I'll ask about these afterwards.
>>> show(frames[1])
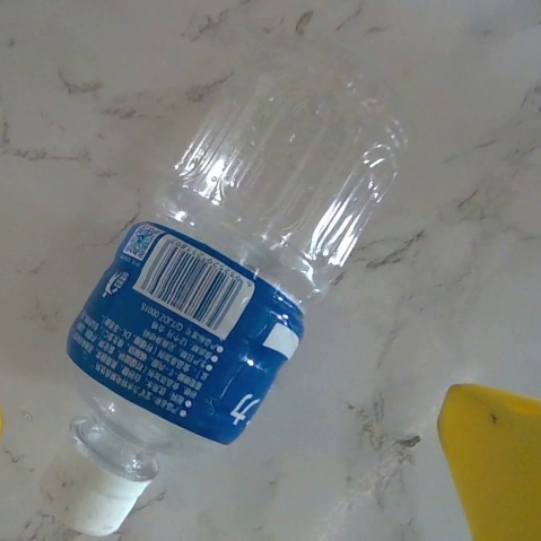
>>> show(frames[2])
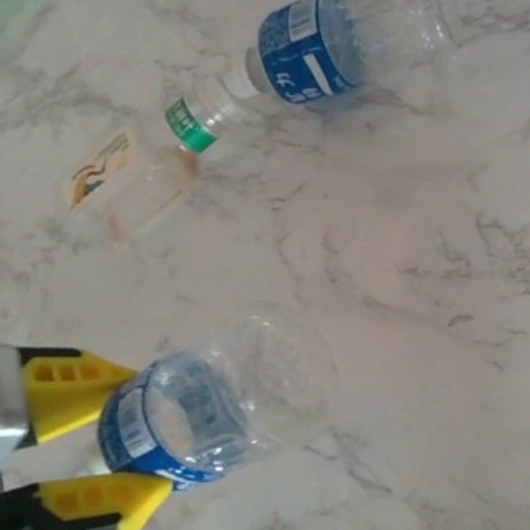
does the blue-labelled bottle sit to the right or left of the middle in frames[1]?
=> Left.
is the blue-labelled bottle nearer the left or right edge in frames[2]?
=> Right.
